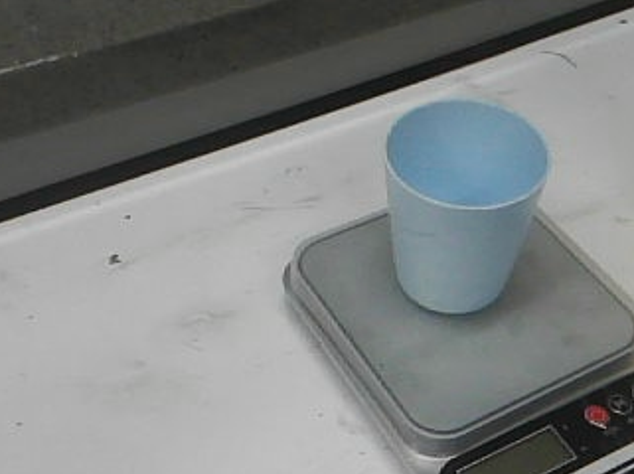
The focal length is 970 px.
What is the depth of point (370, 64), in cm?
64.3
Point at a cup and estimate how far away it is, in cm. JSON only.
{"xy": [469, 162], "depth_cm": 46.9}
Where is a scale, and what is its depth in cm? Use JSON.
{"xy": [526, 407], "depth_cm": 45.2}
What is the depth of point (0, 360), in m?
0.50
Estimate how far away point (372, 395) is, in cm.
46.4
